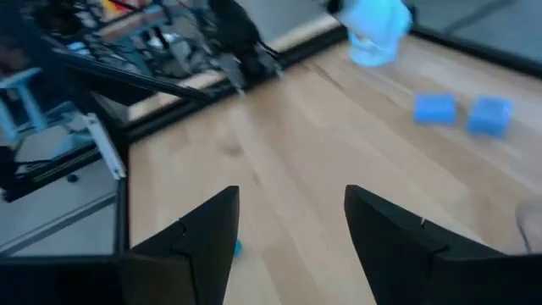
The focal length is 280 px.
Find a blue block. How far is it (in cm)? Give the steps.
Position in the image: (434, 105)
Edge pixels: (434, 94), (434, 123)
Size in the image = 123 - 94 = 29 px
Real size: about 4.8 cm
Distance = focal length * real size / size in the image = 280 * 4.8 / 29 = 46.3 cm
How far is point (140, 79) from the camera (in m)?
0.58
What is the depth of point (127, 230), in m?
0.47
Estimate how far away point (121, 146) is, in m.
0.64
